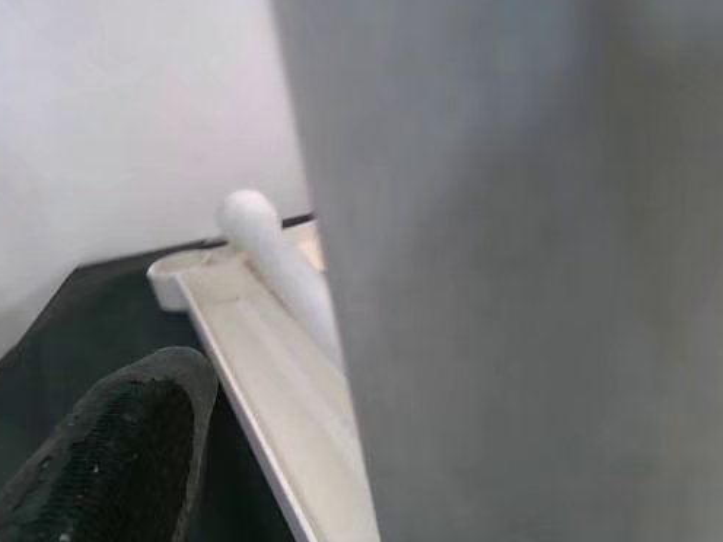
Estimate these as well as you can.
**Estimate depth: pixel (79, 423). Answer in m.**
0.071 meters.

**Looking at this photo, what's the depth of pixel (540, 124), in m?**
Depth: 0.114 meters.

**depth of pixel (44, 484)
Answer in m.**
Close to 0.062 meters.

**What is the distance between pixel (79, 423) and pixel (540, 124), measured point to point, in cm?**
About 9.3 centimeters, straight-line.

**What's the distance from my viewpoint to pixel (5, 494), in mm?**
Approximately 65 millimeters.

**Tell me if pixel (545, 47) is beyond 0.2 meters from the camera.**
No

